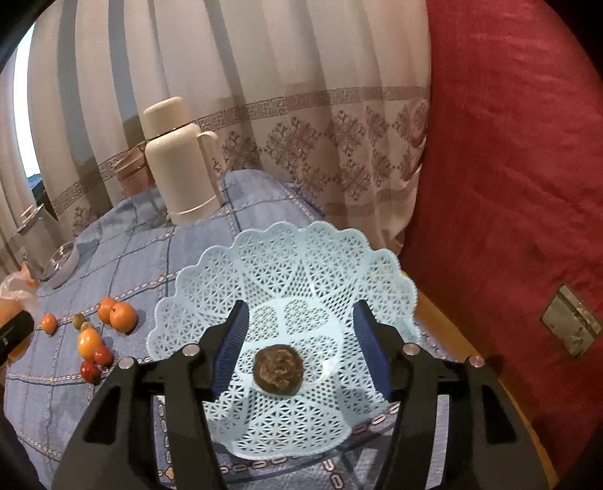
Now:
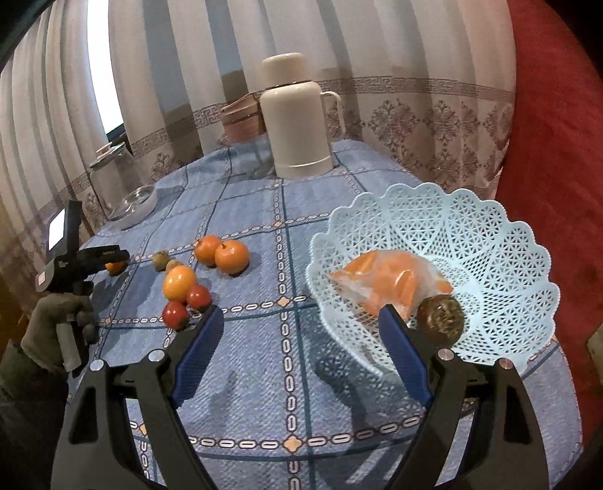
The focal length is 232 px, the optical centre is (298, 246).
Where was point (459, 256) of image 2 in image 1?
[319, 295]
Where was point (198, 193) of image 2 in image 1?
[109, 248]
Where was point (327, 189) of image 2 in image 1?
[208, 234]
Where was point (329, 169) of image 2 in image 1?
[216, 209]
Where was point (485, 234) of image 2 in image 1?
[346, 267]
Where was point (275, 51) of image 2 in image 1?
[167, 92]
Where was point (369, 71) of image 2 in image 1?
[261, 95]
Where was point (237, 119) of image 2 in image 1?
[129, 173]
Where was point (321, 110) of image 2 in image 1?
[200, 153]
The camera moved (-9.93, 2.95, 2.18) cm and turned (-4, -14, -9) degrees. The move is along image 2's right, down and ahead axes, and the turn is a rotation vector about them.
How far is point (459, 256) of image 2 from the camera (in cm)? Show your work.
In image 1: (319, 295)
Lens distortion: too large to triangulate
Depth by eye ≈ 20.3 cm
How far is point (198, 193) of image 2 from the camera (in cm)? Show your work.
In image 1: (109, 248)
Lens distortion: too large to triangulate
Depth by eye ≈ 47.7 cm
